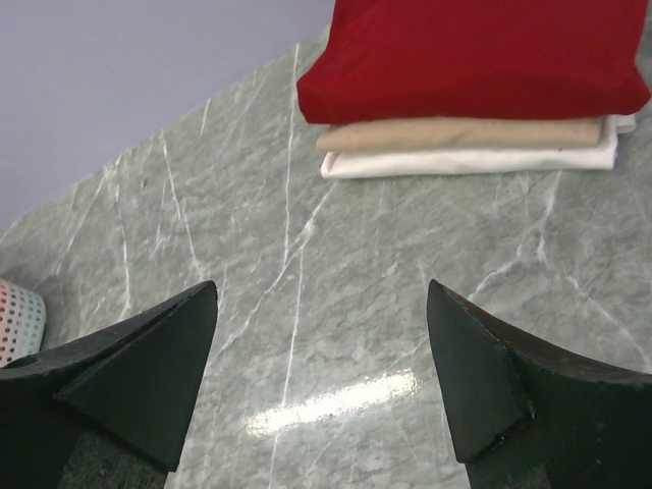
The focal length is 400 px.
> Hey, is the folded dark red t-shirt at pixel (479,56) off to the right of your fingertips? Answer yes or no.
yes
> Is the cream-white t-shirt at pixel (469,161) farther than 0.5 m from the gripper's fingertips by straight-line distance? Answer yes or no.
no
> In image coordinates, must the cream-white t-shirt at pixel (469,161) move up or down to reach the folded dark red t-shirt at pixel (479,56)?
up
